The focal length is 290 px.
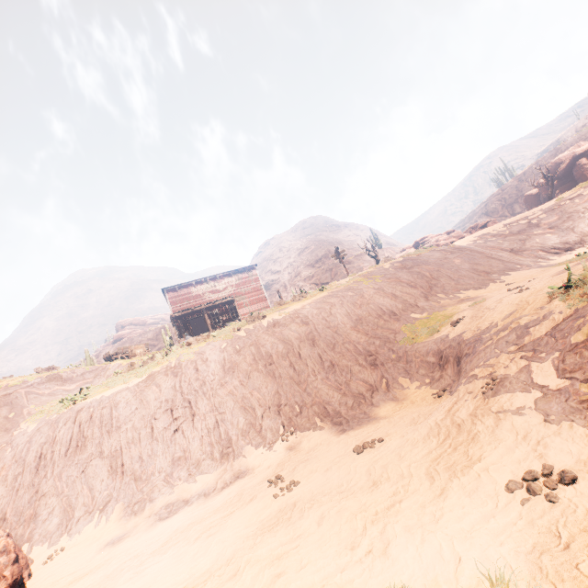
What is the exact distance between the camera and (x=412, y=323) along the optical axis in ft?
45.8

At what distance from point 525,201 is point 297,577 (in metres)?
49.1

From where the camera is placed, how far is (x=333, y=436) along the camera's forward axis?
9398 millimetres

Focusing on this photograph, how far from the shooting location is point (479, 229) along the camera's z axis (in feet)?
122

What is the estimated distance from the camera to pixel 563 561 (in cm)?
276

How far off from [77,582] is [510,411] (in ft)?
31.8

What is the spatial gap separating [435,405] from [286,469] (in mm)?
4635

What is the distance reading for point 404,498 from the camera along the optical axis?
4695 mm

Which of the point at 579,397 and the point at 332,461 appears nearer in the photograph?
the point at 579,397

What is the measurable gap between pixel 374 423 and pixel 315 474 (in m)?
2.99

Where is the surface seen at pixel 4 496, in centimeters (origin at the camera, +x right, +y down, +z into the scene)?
(-1115, 780, 1131)

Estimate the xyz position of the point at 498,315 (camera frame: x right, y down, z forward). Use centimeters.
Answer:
(604, 64, 868)

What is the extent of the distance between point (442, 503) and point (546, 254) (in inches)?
985

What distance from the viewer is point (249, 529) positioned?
567 centimetres

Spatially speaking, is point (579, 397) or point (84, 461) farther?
point (84, 461)

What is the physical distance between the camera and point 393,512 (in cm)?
445

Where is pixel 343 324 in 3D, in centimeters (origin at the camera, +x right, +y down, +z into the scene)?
(249, 156, 1488)

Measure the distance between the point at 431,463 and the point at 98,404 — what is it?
13.5 m

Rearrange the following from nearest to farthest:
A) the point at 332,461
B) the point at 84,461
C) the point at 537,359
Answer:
the point at 537,359
the point at 332,461
the point at 84,461

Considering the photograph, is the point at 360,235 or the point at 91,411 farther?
the point at 360,235

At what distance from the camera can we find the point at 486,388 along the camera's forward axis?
617 cm

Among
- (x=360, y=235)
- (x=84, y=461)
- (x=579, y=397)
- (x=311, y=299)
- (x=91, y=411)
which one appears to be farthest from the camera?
(x=360, y=235)

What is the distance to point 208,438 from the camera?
11469 mm
